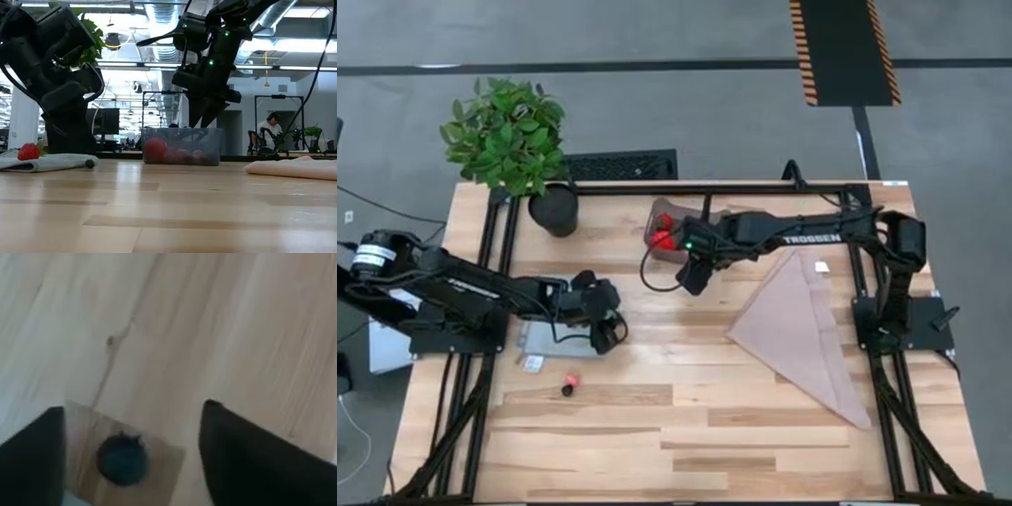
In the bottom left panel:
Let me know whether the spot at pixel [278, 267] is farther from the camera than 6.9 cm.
yes
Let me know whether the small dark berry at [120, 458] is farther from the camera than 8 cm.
yes
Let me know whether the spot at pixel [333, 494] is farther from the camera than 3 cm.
yes
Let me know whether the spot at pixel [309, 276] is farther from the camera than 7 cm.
yes
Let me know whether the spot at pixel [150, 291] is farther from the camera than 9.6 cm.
yes
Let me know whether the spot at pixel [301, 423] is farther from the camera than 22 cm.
no
